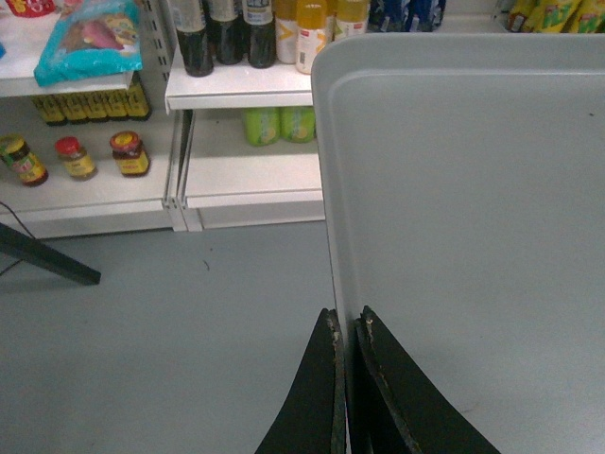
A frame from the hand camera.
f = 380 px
Please report the distance between the lens and the tray near column 473, row 217. In cm, please.
13.2
For this image, determine the depth of the surface at column 502, row 25. In cm, please.
107.8
Give me the range from the camera to the surface at column 521, row 106. In cm, please.
17.1
Looking at this photo, what's the depth of the surface at column 374, row 305, in cm?
10.9
Which one is more distant from the lens: the surface at column 495, row 58 or the surface at column 356, row 364?
surface at column 495, row 58
how far the surface at column 495, row 58 from the surface at column 571, row 89
In cm, please.
4.1
